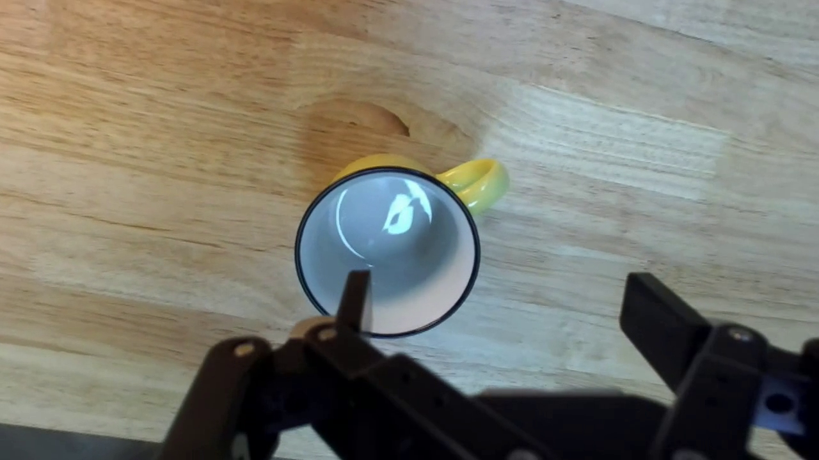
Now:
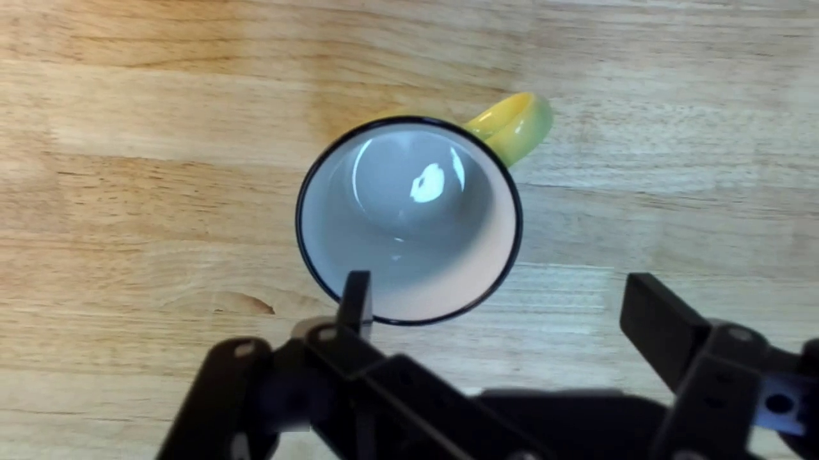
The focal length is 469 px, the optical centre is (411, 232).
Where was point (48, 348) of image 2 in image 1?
[153, 143]
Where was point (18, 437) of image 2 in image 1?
[79, 253]
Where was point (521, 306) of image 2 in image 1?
[643, 162]
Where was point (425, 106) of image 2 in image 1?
out of view
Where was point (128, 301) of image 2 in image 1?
[260, 99]
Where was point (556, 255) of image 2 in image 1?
[686, 112]
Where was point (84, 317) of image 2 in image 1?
[204, 111]
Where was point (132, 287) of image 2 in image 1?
[269, 82]
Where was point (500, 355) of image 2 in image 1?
[612, 214]
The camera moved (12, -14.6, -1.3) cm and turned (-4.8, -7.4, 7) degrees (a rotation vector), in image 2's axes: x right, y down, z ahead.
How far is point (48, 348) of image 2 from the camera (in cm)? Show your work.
In image 1: (153, 143)
Lens distortion: small
With the camera's turn undone = (153, 143) rotated by (4.8, 7.4, -7) degrees = (213, 136)
Disparity in y = 136 - 348 = -212 px
Pixels from centre = 136 - 232 = -96 px
Depth = (focal length * move down - pixels from centre * move ahead) / disparity = (469 * (-14.6) - (-96) * (-1.3)) / (-212) = (-6847.4 - 124.8) / (-212) = -6972.2 / (-212) = 32.9 cm
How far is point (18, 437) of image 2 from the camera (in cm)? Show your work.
In image 1: (79, 253)
Lens distortion: small
With the camera's turn undone = (79, 253) rotated by (4.8, 7.4, -7) degrees = (166, 247)
Disparity in y = 247 - 437 = -190 px
Pixels from centre = 247 - 232 = 15 px
Depth = (focal length * move down - pixels from centre * move ahead) / disparity = (469 * (-14.6) - 15 * (-1.3)) / (-190) = (-6847.4 - (-19.5)) / (-190) = -6827.9 / (-190) = 35.9 cm
